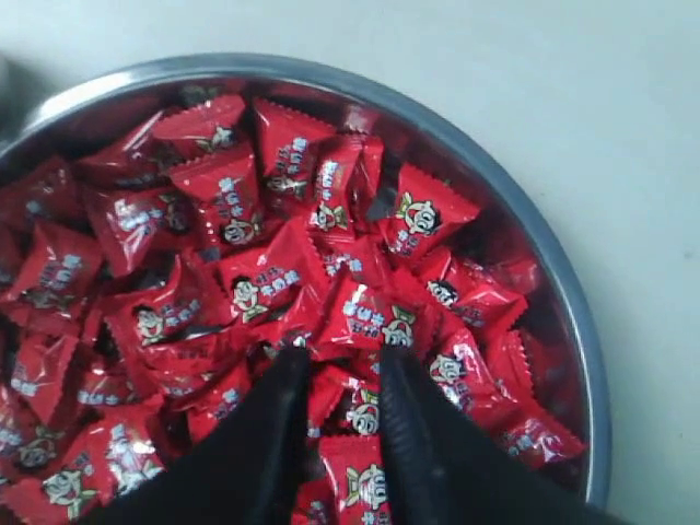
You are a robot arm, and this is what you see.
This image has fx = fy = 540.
gripper to the wide shallow steel bowl at (91, 114): go left or go right? Format: JSON
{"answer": "left"}
Based on the hand-eye camera, up or down to aim at the candy at (431, 212)? Format: JSON
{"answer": "up"}
how much left or right till im lined up with the candy at (431, 212)
(Unit: cm) Format: JSON Positive means left.
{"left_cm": -2.9}
Robot self-check: advance 4 cm in gripper direction; still short of the candy at (431, 212)? Format: JSON
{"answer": true}
Camera frame question: should the TCP go up or down to point at the wide shallow steel bowl at (91, 114)? Format: JSON
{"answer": "up"}
